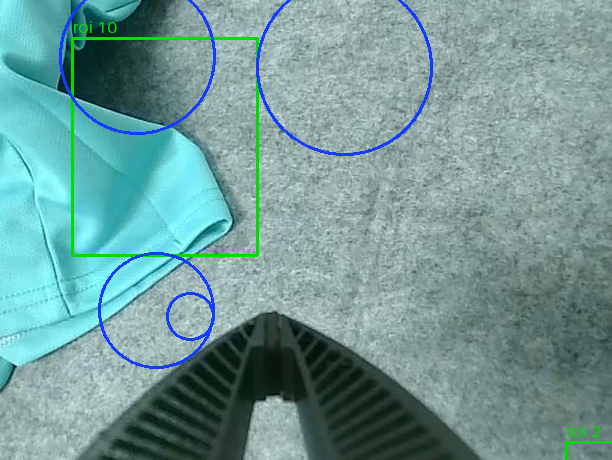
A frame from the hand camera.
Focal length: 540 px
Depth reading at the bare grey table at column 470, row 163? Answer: 229 millimeters
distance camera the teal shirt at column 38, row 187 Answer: 241 millimeters
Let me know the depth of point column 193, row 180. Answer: 253 millimeters
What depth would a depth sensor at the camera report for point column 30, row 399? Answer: 257 millimeters
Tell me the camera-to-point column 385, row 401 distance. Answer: 97 millimeters
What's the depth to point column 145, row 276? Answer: 254 millimeters
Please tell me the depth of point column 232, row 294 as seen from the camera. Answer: 243 millimeters
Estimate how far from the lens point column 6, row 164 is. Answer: 249 millimeters
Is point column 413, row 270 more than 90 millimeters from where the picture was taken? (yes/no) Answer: yes
